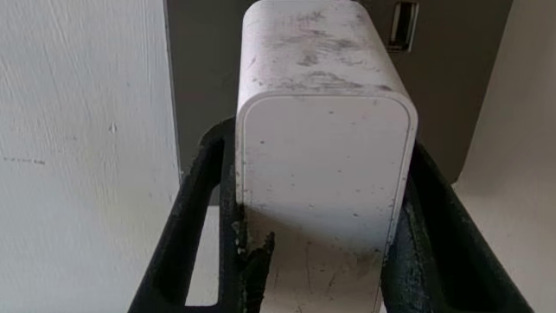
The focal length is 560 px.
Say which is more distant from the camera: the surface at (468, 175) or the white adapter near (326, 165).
The surface at (468, 175).
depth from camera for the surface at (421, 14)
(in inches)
5.6 inches.
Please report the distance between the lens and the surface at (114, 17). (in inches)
5.8 inches.
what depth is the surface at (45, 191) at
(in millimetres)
180 millimetres.
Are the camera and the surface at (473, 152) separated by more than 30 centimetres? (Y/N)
N.
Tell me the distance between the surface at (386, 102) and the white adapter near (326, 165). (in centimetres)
1.5 centimetres.
